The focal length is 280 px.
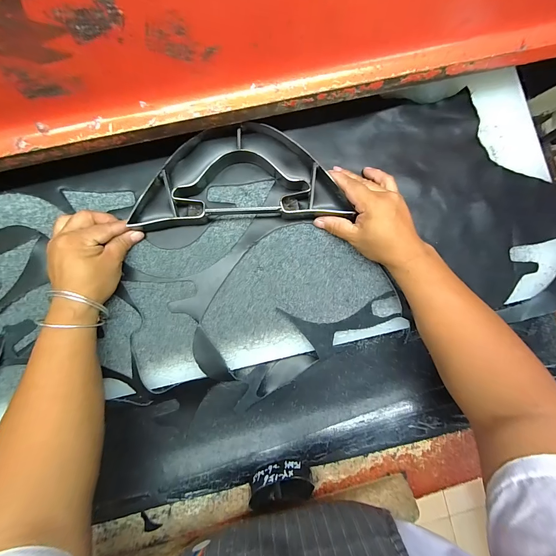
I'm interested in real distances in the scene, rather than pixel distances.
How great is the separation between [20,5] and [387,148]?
384 millimetres

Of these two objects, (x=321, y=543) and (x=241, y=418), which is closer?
(x=321, y=543)

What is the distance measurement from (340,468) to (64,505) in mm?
299

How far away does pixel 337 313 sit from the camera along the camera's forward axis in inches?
14.47

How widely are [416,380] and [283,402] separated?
18.9 cm

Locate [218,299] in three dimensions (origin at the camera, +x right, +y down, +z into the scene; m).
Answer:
(-0.077, 0.028, 0.364)

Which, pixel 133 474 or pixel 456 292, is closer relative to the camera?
pixel 456 292

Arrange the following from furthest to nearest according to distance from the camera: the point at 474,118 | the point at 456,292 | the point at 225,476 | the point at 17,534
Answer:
the point at 474,118 > the point at 225,476 > the point at 456,292 > the point at 17,534

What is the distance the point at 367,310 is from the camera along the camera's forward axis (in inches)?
14.43

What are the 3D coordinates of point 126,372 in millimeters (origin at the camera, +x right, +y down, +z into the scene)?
(-188, 118, 349)

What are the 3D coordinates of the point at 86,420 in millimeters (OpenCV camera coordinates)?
(-191, 141, 279)

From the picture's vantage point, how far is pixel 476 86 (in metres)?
0.395

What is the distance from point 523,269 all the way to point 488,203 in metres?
0.102

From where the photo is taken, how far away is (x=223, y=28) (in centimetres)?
24.5

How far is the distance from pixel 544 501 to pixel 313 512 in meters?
0.176

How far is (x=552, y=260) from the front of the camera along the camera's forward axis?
1.246 ft

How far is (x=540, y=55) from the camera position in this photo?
1.154 feet

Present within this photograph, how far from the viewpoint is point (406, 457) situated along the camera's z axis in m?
0.371

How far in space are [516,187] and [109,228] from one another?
53.6cm

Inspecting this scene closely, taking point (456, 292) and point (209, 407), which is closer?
point (456, 292)

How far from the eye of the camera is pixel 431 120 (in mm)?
399

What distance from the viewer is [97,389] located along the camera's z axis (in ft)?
1.009

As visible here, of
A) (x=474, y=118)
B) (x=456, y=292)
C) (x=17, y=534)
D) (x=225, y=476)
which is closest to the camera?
(x=17, y=534)
